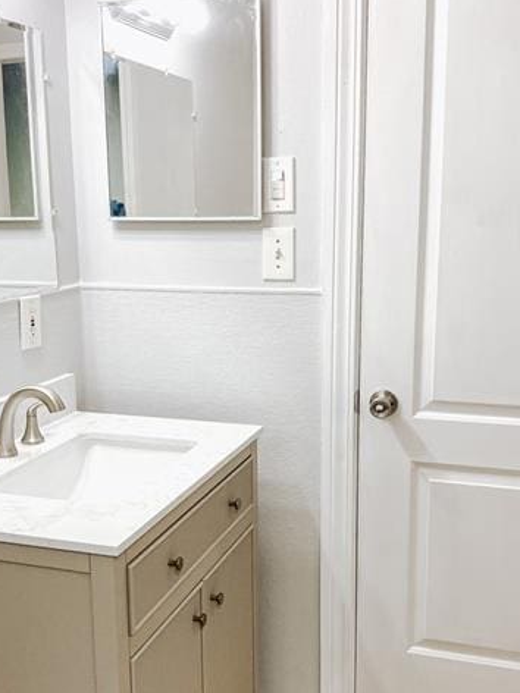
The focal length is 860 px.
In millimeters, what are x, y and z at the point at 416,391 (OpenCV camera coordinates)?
(368, 106, 2042)

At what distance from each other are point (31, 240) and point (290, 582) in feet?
3.50

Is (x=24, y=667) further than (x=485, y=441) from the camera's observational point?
No

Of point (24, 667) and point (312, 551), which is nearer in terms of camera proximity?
point (24, 667)

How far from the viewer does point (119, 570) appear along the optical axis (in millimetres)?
1388

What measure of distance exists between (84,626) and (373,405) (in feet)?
2.99

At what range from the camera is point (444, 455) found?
2.05 m

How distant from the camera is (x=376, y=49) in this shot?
6.40 feet

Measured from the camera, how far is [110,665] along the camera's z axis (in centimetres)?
141

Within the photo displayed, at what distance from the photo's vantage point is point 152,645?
1.53 m

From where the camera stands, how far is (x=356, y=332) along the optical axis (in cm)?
205

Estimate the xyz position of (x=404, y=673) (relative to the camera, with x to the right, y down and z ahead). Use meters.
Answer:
(0.37, 0.83, 2.16)

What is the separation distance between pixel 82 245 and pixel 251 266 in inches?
18.3

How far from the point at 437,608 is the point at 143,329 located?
1.02 metres

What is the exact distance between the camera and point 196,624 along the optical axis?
1.72m

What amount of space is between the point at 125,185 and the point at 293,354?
59cm

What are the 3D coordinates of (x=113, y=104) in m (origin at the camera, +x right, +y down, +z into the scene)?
(-0.35, -0.58, 2.12)

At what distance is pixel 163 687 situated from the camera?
1.59 meters

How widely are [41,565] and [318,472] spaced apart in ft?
2.90

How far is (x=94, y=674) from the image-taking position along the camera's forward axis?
1.42 meters

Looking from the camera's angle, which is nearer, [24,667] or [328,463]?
[24,667]
